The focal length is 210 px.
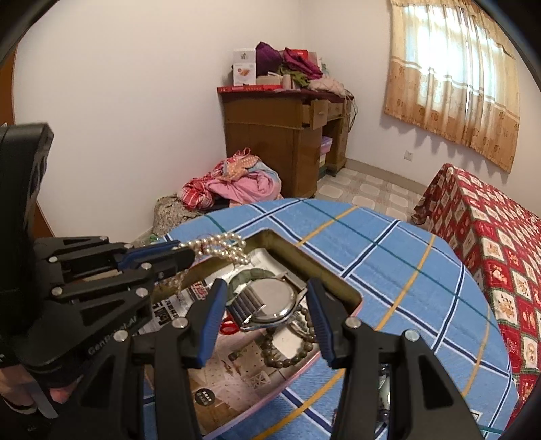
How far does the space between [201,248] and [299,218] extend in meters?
0.203

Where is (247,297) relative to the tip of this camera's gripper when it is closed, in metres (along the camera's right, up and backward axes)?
(-0.010, 0.001, 0.023)

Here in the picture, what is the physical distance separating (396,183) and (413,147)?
439mm

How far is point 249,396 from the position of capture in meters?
0.141

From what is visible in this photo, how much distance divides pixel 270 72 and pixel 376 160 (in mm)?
1401

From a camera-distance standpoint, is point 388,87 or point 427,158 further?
point 427,158

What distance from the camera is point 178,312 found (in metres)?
0.203

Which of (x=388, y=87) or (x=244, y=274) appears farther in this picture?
(x=388, y=87)

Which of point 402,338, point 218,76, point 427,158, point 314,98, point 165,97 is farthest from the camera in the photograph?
point 427,158

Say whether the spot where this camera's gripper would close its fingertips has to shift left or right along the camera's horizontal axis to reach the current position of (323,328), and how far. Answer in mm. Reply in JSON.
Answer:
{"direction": "right", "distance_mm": 23}

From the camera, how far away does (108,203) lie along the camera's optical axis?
2.725ft

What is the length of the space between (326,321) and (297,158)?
114.3 cm

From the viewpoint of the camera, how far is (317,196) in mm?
1586

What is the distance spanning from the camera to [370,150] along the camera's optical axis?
182.1 centimetres

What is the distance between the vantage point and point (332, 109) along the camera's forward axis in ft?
4.225

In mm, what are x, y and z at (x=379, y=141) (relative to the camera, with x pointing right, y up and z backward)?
(1156, 893, -1699)

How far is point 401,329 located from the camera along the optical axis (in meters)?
0.177

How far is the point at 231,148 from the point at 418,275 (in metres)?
1.362

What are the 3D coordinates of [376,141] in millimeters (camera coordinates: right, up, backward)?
(1129, 895, -1725)

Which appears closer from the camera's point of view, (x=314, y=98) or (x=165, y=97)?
(x=165, y=97)

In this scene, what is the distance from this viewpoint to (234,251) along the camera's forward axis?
18.0 centimetres

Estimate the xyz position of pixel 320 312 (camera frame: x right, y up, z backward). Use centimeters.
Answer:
(2.4, -3.5, -8.3)

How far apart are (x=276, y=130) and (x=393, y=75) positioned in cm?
135.9

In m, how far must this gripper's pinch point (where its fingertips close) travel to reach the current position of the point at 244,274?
0.111

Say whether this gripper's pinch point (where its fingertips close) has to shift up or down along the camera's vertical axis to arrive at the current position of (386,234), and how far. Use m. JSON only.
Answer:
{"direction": "up", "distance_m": 0.031}

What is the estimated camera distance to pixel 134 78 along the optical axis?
2.102ft

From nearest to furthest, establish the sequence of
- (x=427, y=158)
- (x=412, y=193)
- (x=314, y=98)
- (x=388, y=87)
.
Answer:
(x=314, y=98) < (x=388, y=87) < (x=427, y=158) < (x=412, y=193)
